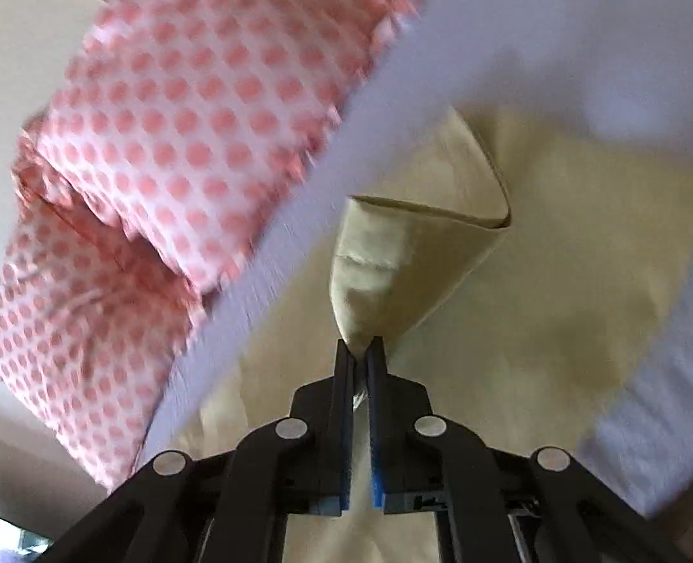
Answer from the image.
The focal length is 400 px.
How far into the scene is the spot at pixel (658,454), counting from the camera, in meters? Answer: Depth: 0.072 meters.
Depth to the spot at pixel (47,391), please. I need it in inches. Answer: That's 20.6 inches.
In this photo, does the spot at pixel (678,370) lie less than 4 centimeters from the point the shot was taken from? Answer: No.
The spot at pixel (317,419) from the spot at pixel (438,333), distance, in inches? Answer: 3.3 inches
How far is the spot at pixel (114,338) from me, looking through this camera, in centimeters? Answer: It's 50.7 centimeters away.
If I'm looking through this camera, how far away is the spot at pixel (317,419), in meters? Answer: It's about 0.089 meters away.
